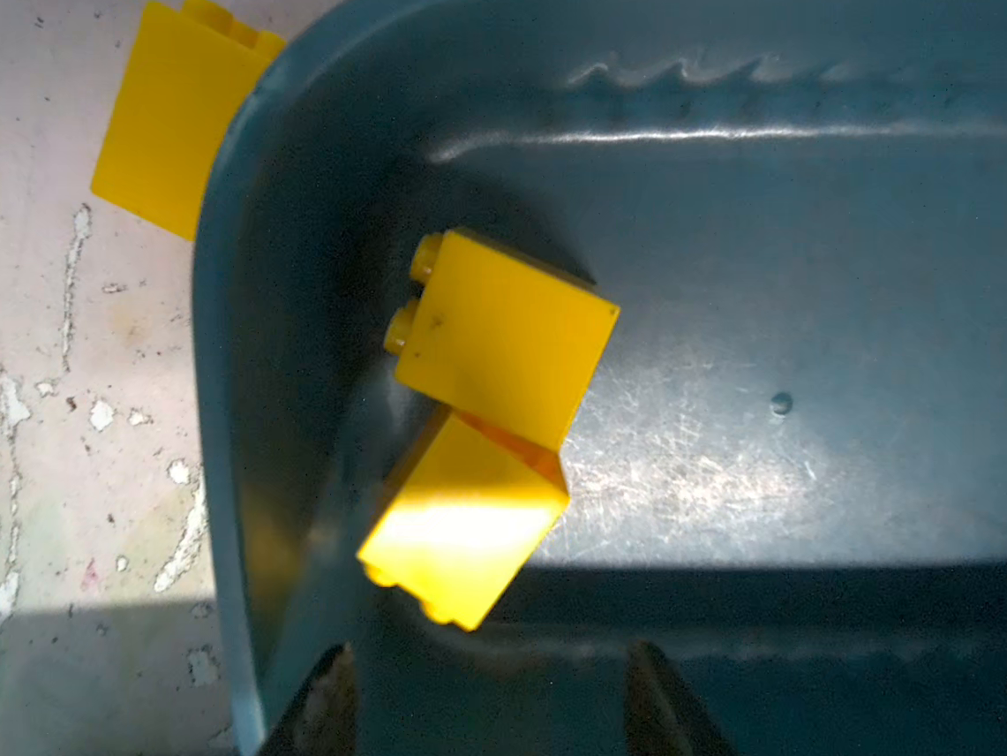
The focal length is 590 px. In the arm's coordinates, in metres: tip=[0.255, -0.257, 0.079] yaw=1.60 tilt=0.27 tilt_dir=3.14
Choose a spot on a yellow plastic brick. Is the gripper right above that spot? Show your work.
Yellow plastic brick: at (501, 338)
Spot straight below the gripper: (482, 550)
Error right in the image: about 0.004 m
Error up in the image: about 0.042 m
Image right, in the arm's axes = (cos(yaw), sin(yaw)) = (cos(1.60), sin(1.60)) = (-0.029, 1.000)
Image up, in the arm's axes = (-sin(yaw), cos(yaw)) = (-1.000, -0.029)
Move = error right * image right + error up * image up = 0.004 * (-0.029, 1.000) + 0.042 * (-1.000, -0.029) = (-0.042, 0.003) m
Goal = tip + move = (0.255, -0.257) + (-0.042, 0.003) = (0.213, -0.254) m
Length of the move = sqrt((-0.042)^2 + 0.003^2) = 0.042 m
Lined up (within 0.02 m)? 0.042 >= 0.02, so no
